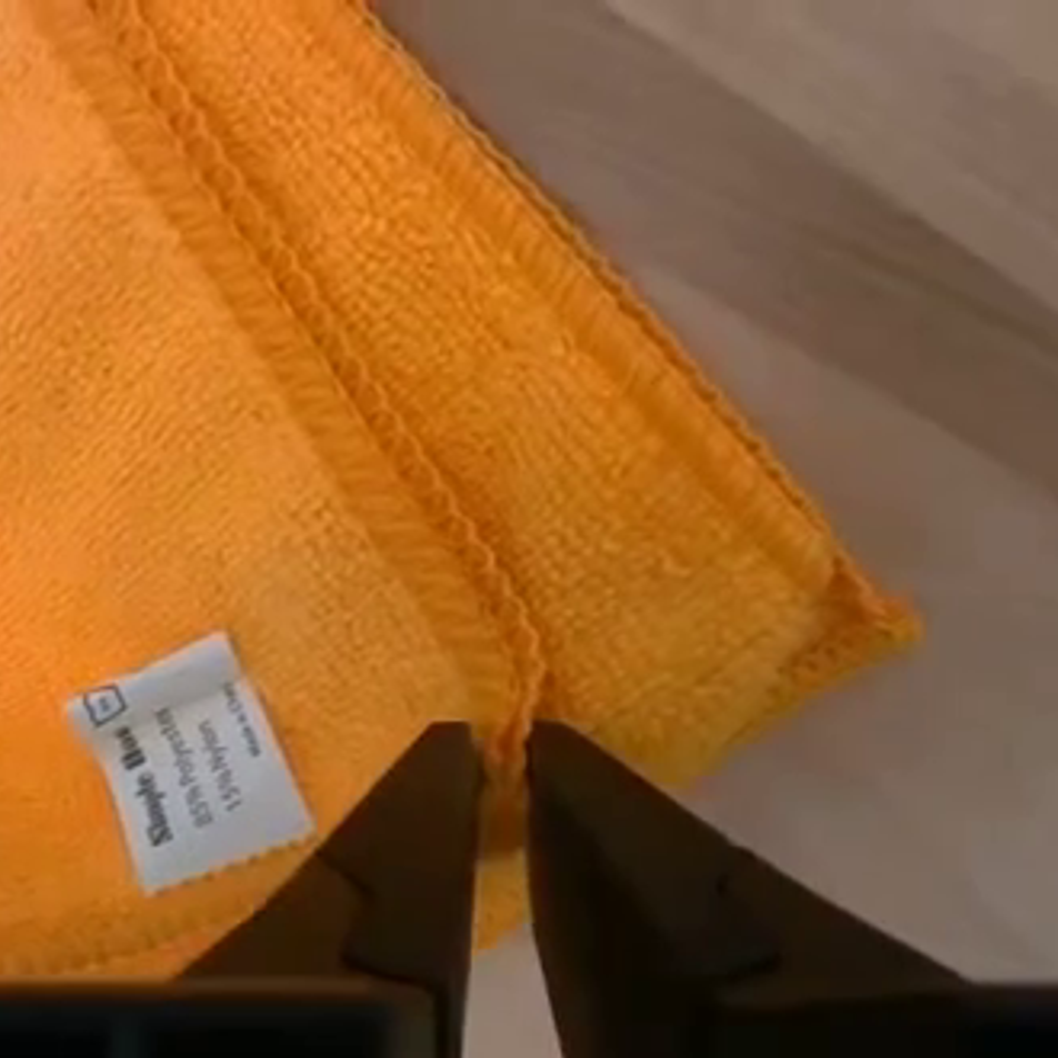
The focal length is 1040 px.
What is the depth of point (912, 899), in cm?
11.4
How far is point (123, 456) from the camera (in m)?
0.13
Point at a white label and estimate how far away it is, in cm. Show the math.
Location: (181, 758)
Opposite edges: (147, 664), (232, 865)
Size in pixels = √((232 − 147)² + (865 − 664)²) = 218 px
Physical size ≈ 2.8 cm
Depth = focal length × physical size ÷ size in pixels = 1040 × 2.8 ÷ 218 = 13.4 cm
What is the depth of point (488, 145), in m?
0.11
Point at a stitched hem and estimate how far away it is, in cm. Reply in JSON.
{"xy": [469, 626], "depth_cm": 11.8}
